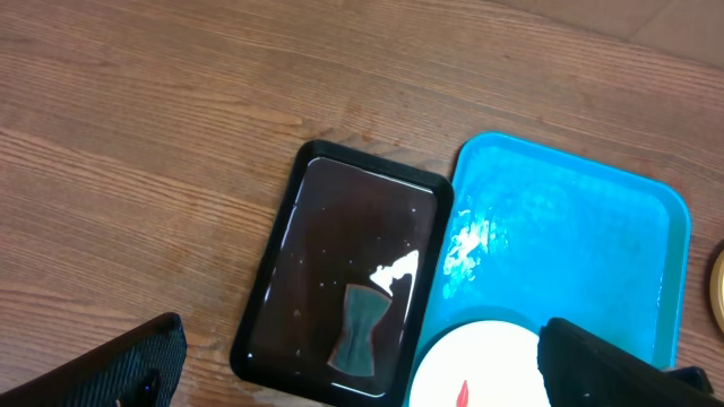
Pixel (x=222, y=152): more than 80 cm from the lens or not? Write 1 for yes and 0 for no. 0
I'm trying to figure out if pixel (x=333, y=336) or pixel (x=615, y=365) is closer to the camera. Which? pixel (x=615, y=365)
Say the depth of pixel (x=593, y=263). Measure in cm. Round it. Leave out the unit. 45
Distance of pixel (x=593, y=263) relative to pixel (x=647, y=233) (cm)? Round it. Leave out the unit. 9
